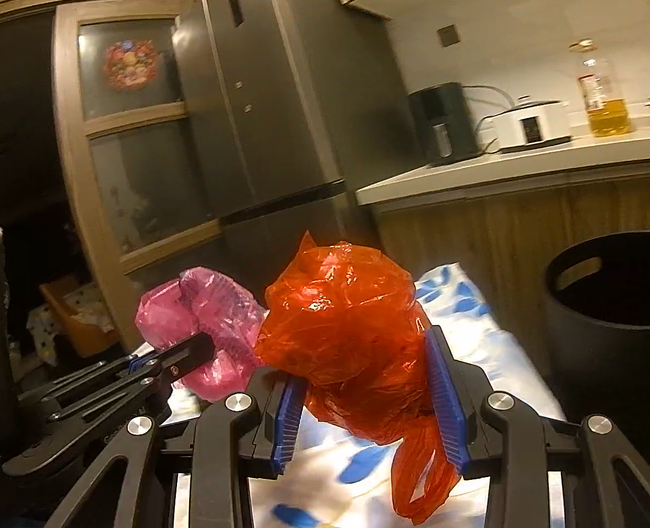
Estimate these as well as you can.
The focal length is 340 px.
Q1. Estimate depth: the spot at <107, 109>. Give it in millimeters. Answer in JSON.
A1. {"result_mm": 1155}

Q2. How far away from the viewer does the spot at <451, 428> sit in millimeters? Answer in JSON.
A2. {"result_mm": 73}

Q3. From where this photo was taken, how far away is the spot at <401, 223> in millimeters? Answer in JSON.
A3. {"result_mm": 1032}

